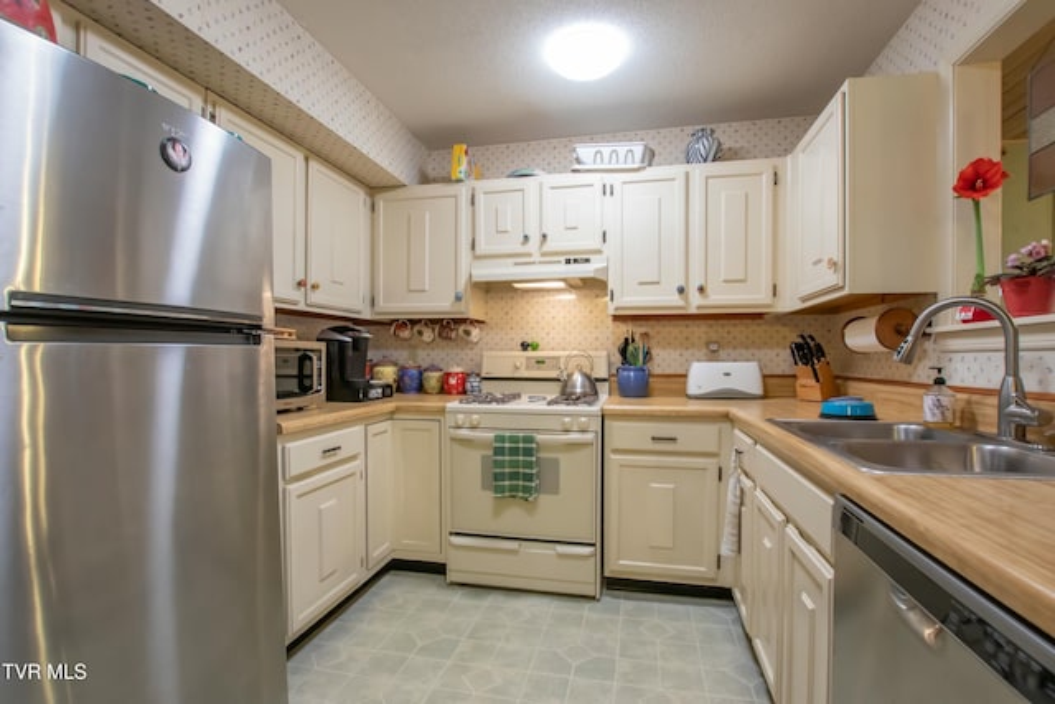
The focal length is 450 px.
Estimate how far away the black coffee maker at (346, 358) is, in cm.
214.5
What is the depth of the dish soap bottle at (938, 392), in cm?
134.0
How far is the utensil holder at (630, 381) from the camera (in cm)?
239.5
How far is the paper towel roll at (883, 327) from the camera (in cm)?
164.8
